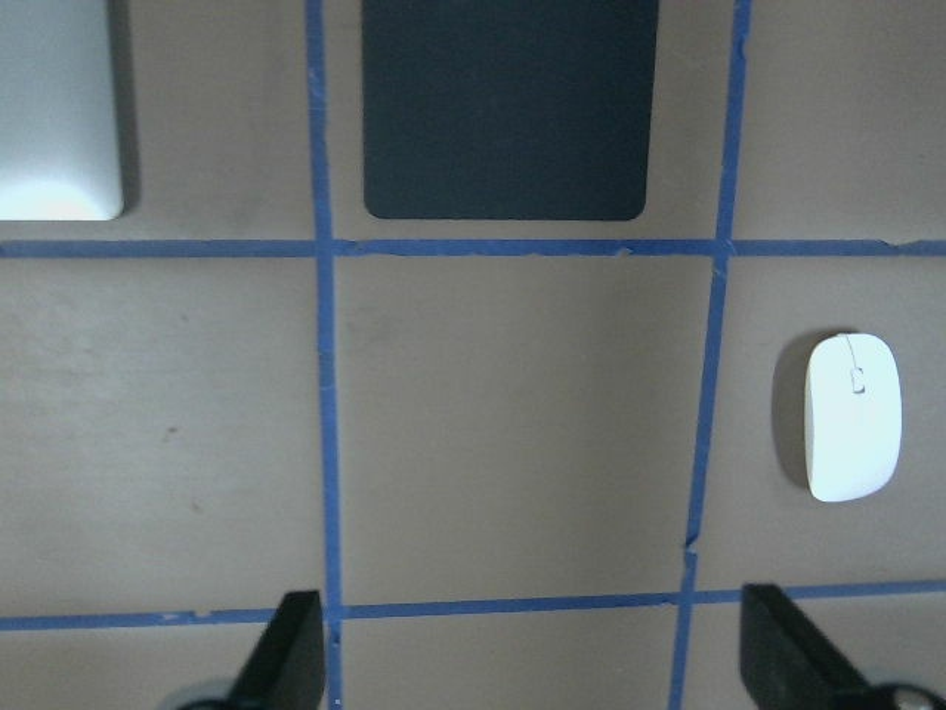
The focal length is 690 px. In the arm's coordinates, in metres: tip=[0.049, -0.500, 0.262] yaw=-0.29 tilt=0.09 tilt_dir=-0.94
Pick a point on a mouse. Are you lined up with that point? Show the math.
Mouse: at (852, 380)
Spot straight below the gripper: (464, 377)
Gap right in the image ≈ 0.238 m
Gap up in the image ≈ -0.008 m
Image right, in the arm's axes = (cos(yaw), sin(yaw)) = (cos(-0.29), sin(-0.29)) = (0.958, -0.286)
Image up, in the arm's axes = (-sin(yaw), cos(yaw)) = (0.286, 0.958)
Move = gap right * image right + gap up * image up = 0.238 * (0.958, -0.286) + (-0.008) * (0.286, 0.958) = (0.226, -0.076) m
New position = tip + move = (0.049, -0.500) + (0.226, -0.076) = (0.275, -0.576) m
Distance to move = sqrt(0.226^2 + (-0.076)^2) = 0.238 m
Lined up (within 0.02 m)? 0.238 >= 0.02, so no
